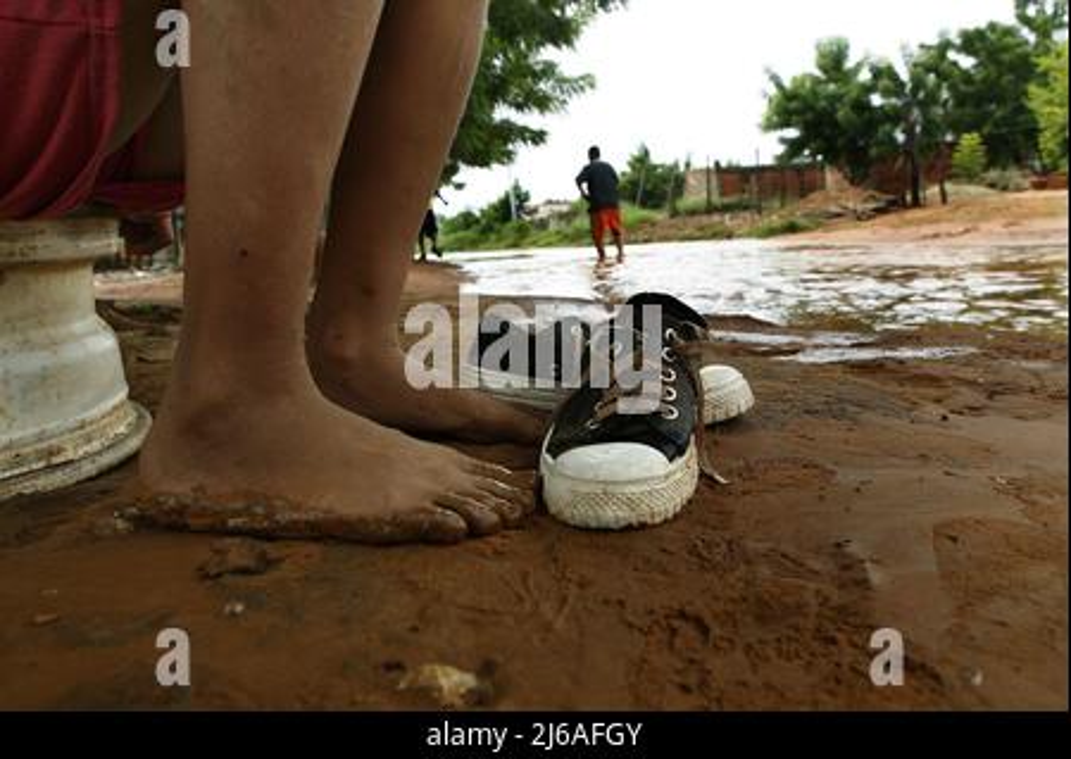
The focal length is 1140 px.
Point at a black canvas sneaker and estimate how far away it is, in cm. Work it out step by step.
Position in the image: (574, 353)
Edges: (467, 358), (746, 379)
Size in the image = √((746 − 467)² + (379 − 358)²) = 280 px
Actual size ≈ 23.0 cm
Distance from the camera = focal length × actual size / size in the image = 1140 × 23.0 / 280 = 93.6 cm
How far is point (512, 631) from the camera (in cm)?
60.0
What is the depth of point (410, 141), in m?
0.847
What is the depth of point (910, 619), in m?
0.590
